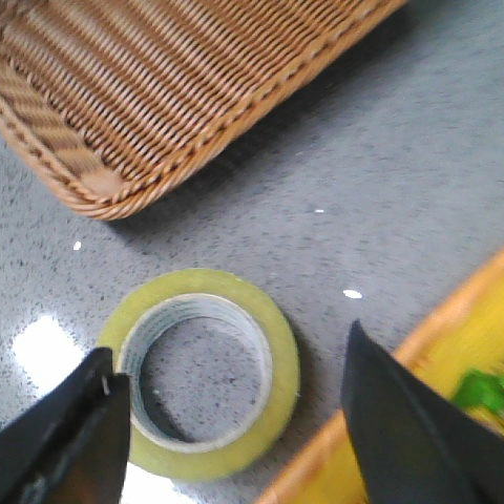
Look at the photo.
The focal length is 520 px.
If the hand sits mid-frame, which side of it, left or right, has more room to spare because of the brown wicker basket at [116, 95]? right
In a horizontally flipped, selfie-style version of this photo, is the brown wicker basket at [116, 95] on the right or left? right
